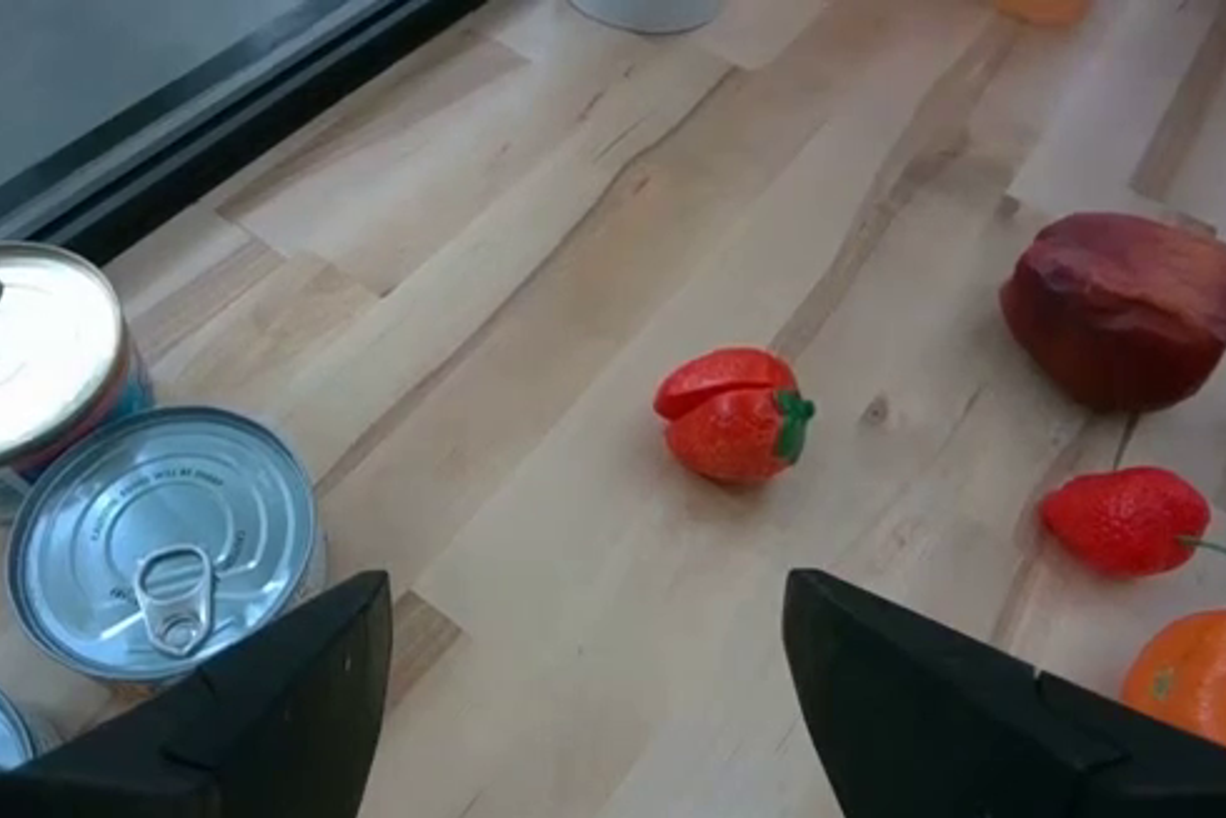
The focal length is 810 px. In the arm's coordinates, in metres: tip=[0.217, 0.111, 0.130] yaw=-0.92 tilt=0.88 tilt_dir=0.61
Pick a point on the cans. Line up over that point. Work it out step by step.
Cans: pixel (163, 541)
Spot straight below the gripper: (533, 778)
Gap right in the image ≈ -0.108 m
Gap up in the image ≈ 0.058 m
Image right, in the arm's axes = (cos(yaw), sin(yaw)) = (cos(-0.92), sin(-0.92)) = (0.606, -0.796)
Image up, in the arm's axes = (-sin(yaw), cos(yaw)) = (0.796, 0.606)
Move = gap right × image right + gap up × image up = -0.108 × (0.606, -0.796) + 0.058 × (0.796, 0.606) = (-0.019, 0.121) m
Goal = tip + move = (0.217, 0.111) + (-0.019, 0.121) = (0.198, 0.232) m
Length of the move = √((-0.019)² + 0.121²) = 0.122 m
Lined up to begin with (within 0.02 m)? 0.122 ≥ 0.02, so no
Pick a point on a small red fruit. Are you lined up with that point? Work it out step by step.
Small red fruit: pixel (736, 419)
Spot straight below the gripper: (533, 778)
Gap right in the image ≈ 0.064 m
Gap up in the image ≈ 0.104 m
Image right, in the arm's axes = (cos(yaw), sin(yaw)) = (cos(-0.92), sin(-0.92)) = (0.606, -0.796)
Image up, in the arm's axes = (-sin(yaw), cos(yaw)) = (0.796, 0.606)
Move = gap right × image right + gap up × image up = 0.064 × (0.606, -0.796) + 0.104 × (0.796, 0.606) = (0.122, 0.012) m
Goal = tip + move = (0.217, 0.111) + (0.122, 0.012) = (0.339, 0.123) m
Length of the move = √(0.122² + 0.012²) = 0.123 m
Lined up (within 0.02 m)? 0.123 ≥ 0.02, so no
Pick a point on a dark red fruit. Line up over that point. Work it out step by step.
Dark red fruit: pixel (1134, 298)
Spot straight below the gripper: (533, 778)
Gap right in the image ≈ 0.206 m
Gap up in the image ≈ 0.149 m
Image right, in the arm's axes = (cos(yaw), sin(yaw)) = (cos(-0.92), sin(-0.92)) = (0.606, -0.796)
Image up, in the arm's axes = (-sin(yaw), cos(yaw)) = (0.796, 0.606)
Move = gap right × image right + gap up × image up = 0.206 × (0.606, -0.796) + 0.149 × (0.796, 0.606) = (0.243, -0.074) m
Goal = tip + move = (0.217, 0.111) + (0.243, -0.074) = (0.460, 0.037) m
Length of the move = √(0.243² + (-0.074)²) = 0.254 m
Lined up to begin with (within 0.02 m)? 0.254 ≥ 0.02, so no
